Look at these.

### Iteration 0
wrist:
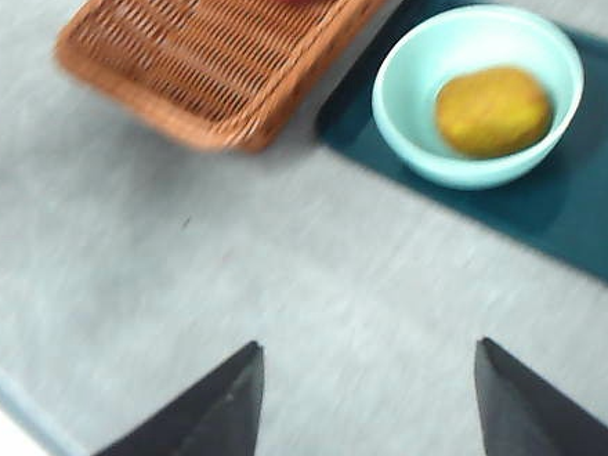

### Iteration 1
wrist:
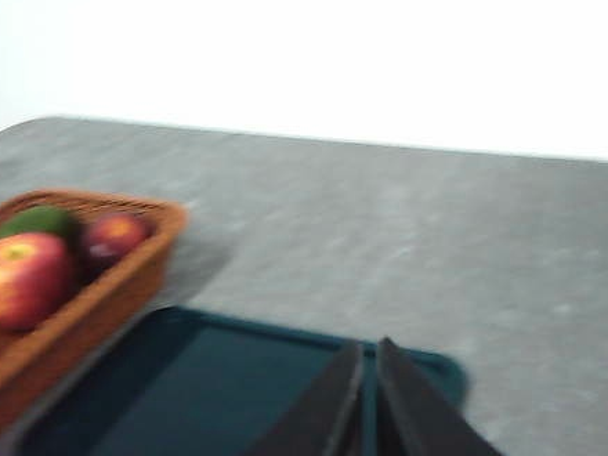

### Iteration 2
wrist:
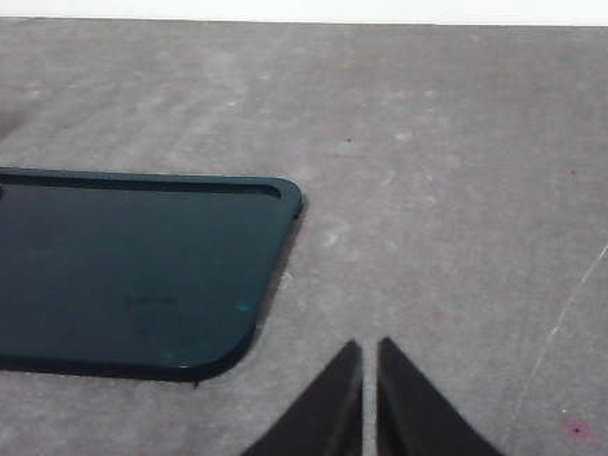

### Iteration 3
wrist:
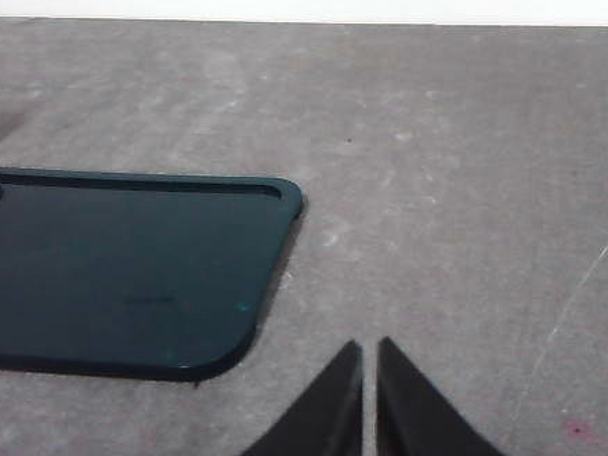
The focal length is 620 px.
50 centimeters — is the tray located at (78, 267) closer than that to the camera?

Yes

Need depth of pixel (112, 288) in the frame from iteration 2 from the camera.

It's 33.3 centimeters away.

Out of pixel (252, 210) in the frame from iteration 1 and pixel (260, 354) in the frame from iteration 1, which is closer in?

Should be pixel (260, 354) in the frame from iteration 1.

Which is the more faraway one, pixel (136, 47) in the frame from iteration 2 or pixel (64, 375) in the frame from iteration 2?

Pixel (136, 47) in the frame from iteration 2 is the farther one.

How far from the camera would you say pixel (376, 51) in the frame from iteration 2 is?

The depth is 61.4 centimeters.

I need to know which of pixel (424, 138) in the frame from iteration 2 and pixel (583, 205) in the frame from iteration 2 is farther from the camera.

Pixel (424, 138) in the frame from iteration 2 lies farther out.

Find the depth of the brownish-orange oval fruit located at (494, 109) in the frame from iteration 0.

36.1 centimeters.

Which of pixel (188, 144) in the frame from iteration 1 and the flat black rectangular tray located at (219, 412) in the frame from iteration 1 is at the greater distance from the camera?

Farther: pixel (188, 144) in the frame from iteration 1

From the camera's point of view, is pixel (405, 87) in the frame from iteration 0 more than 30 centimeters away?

Yes

